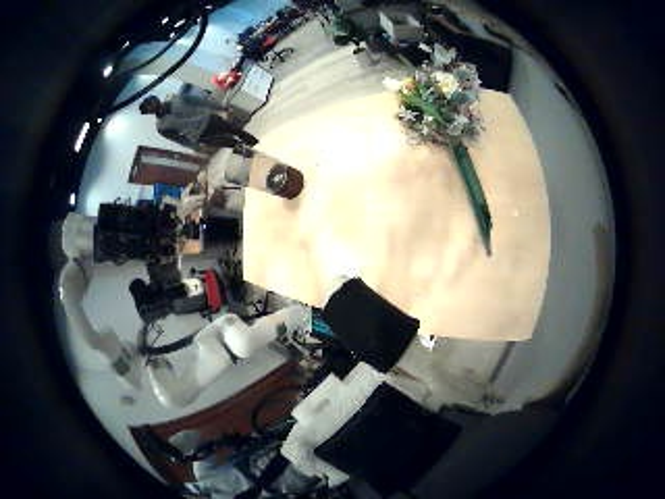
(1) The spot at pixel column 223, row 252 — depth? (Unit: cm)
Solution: around 234.6 cm
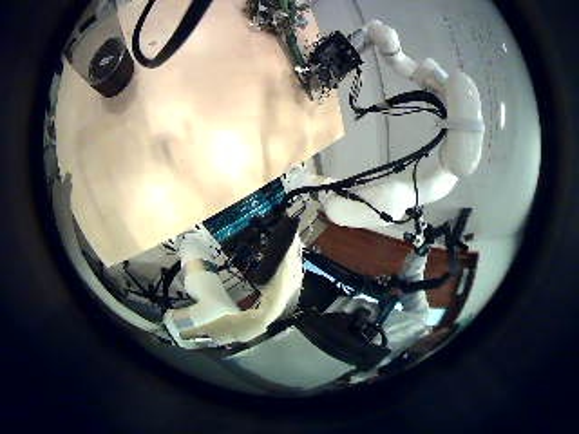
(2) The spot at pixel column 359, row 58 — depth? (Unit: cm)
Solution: around 38.6 cm
